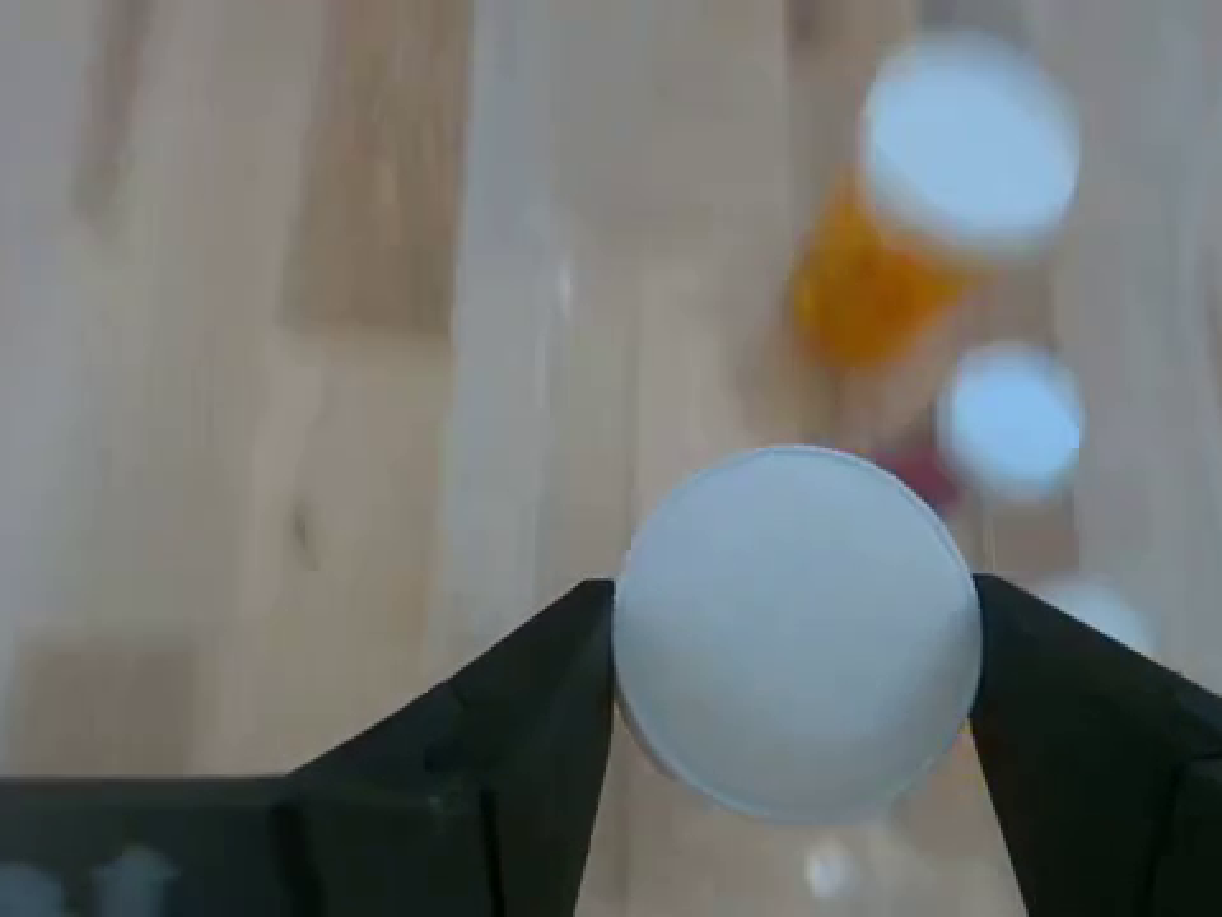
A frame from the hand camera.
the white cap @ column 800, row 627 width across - 4.2 cm
